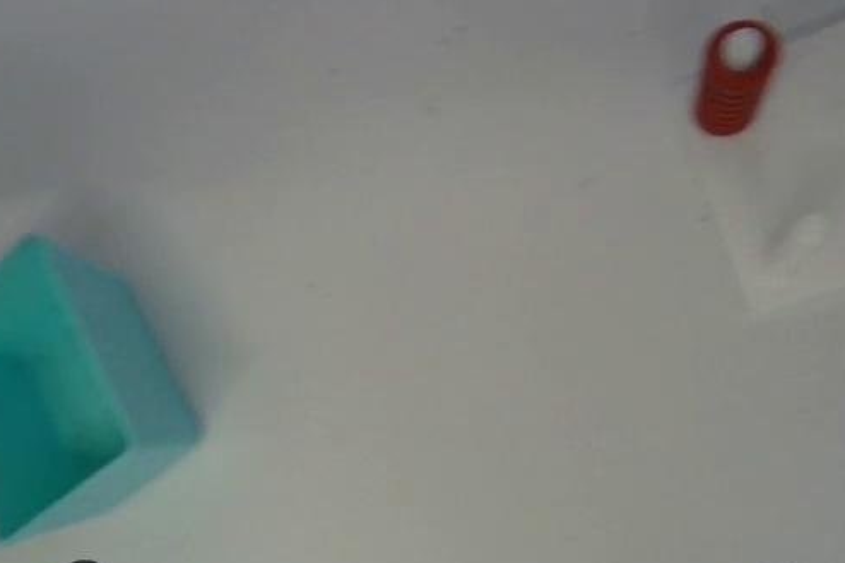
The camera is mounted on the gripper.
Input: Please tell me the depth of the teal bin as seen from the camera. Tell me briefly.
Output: Estimated at 17.2 inches.
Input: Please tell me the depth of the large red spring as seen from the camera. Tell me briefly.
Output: Estimated at 10.6 inches.
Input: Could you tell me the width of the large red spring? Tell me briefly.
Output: 1.0 inches wide.
